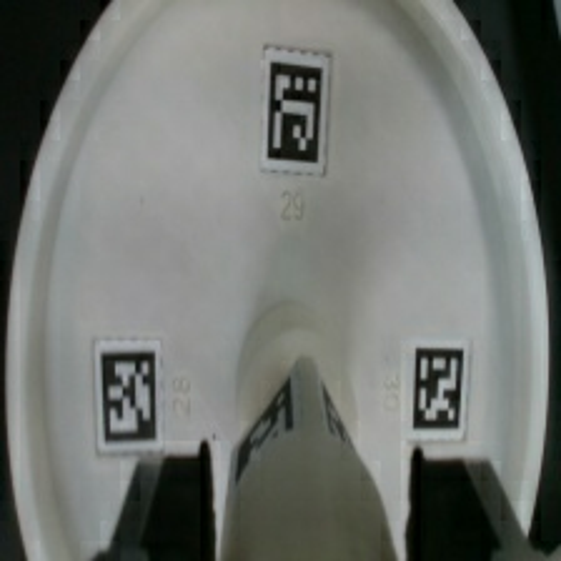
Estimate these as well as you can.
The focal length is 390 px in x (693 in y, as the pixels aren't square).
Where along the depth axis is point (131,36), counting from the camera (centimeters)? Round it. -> 14 cm
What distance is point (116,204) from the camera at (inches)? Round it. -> 6 in
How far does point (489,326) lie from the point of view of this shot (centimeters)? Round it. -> 17 cm
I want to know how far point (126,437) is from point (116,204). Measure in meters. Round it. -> 0.05 m
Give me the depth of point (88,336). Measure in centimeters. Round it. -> 15 cm
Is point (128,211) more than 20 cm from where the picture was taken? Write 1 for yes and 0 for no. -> 0
